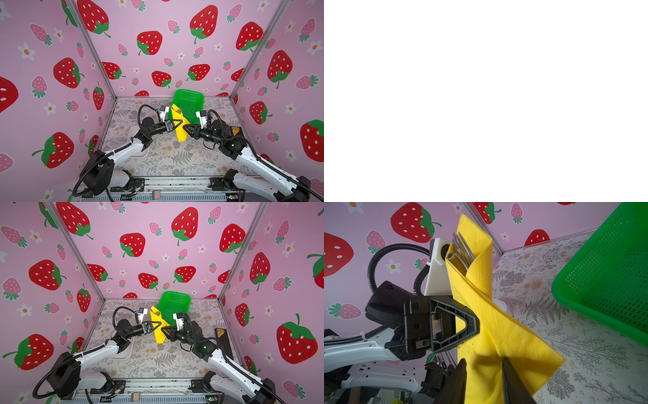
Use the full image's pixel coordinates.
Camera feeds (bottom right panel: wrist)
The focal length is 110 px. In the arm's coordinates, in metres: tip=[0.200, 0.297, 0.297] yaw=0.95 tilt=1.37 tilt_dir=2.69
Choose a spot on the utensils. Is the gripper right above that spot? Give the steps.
Utensils: at (462, 249)
Where the gripper would land: (482, 365)
Offset right in the picture ≈ 0.024 m (as if seen from straight overhead; perspective puts the point's pixel left of the landing spot)
Offset up in the picture ≈ 0.080 m
Picture right, in the arm's axes = (cos(yaw), sin(yaw)) = (cos(0.95), sin(0.95)) = (0.582, 0.813)
Picture up, in the arm's axes = (-sin(yaw), cos(yaw)) = (-0.813, 0.582)
Move = offset right × picture right + offset up × picture up = 0.024 × (0.582, 0.813) + 0.080 × (-0.813, 0.582) = (-0.051, 0.066) m
Target = tip + move = (0.200, 0.297) + (-0.051, 0.066) = (0.149, 0.363) m
Distance to move = √((-0.051)² + 0.066²) = 0.083 m
Lined up (within 0.02 m)? 0.083 ≥ 0.02, so no
